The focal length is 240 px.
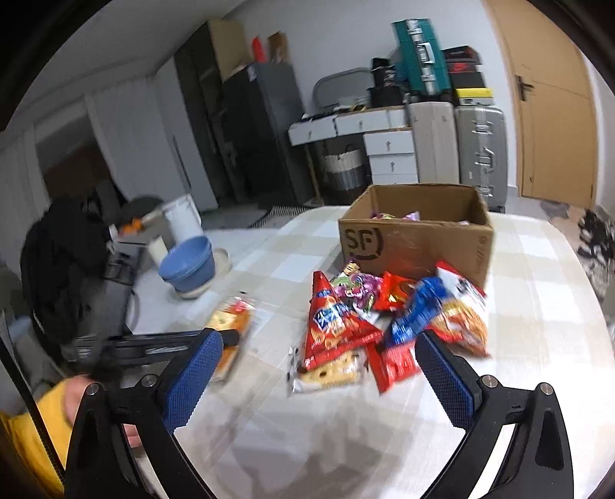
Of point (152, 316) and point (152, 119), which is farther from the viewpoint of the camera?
point (152, 119)

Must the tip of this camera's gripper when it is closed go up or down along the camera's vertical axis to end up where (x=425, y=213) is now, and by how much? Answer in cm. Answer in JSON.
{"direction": "up", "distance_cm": 12.7}

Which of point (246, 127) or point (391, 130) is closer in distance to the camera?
point (391, 130)

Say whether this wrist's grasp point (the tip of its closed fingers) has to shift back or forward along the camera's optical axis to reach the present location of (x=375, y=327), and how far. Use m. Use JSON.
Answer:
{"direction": "forward", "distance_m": 0.105}

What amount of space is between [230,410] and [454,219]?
1.408 feet

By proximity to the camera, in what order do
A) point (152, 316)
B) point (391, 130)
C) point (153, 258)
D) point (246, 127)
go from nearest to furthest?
point (152, 316), point (153, 258), point (391, 130), point (246, 127)

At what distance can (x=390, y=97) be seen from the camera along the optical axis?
125.6cm

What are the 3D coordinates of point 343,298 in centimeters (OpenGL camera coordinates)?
(3.0, -3.7, -27.2)

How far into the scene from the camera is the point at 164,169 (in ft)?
8.394

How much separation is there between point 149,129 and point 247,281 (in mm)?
3350

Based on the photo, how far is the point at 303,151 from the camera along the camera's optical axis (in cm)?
192.3

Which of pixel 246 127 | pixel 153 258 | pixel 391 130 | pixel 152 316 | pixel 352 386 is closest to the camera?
pixel 352 386

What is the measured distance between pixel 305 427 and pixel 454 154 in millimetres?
1666

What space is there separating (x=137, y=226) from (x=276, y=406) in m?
1.309

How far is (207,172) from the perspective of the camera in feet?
8.247

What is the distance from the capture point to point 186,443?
0.596 feet

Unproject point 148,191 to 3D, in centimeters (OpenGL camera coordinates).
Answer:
(-229.1, 101.6, -247.3)

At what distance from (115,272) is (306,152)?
2.046 metres

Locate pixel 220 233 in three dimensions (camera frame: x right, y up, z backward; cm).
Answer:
(-41.9, 14.3, -95.6)

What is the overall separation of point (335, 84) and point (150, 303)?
2095mm

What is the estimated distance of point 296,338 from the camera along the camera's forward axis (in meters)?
0.296

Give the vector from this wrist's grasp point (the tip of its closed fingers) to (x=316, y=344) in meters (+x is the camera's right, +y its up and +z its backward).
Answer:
(-0.002, -0.041, -0.095)

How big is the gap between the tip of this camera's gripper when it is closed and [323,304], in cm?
11.0

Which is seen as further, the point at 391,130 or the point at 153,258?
the point at 391,130

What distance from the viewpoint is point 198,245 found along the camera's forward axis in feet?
1.928

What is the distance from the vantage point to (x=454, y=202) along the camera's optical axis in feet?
1.078

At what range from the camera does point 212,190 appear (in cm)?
265.1
